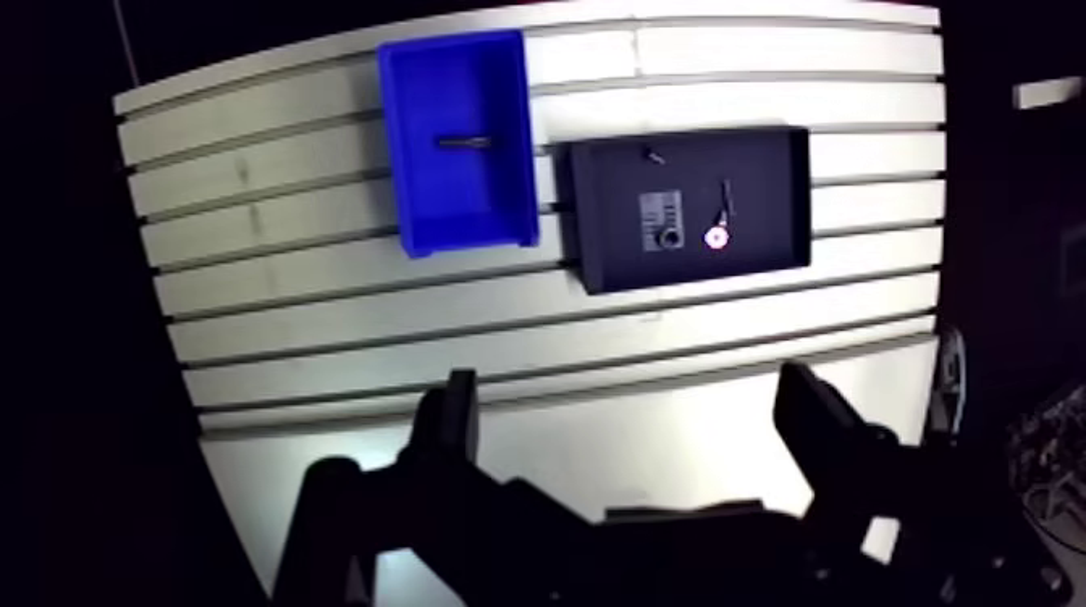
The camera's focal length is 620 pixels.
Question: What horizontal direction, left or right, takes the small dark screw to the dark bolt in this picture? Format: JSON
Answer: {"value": "left"}

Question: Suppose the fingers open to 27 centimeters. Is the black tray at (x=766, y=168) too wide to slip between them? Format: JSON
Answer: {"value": false}

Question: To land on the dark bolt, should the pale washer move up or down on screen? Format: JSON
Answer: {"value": "up"}

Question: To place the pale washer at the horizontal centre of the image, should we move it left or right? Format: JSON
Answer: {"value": "left"}

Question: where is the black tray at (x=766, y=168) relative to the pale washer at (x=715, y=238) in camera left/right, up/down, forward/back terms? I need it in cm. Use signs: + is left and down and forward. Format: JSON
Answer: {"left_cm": -4.7, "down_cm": -6.2, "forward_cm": -1.5}

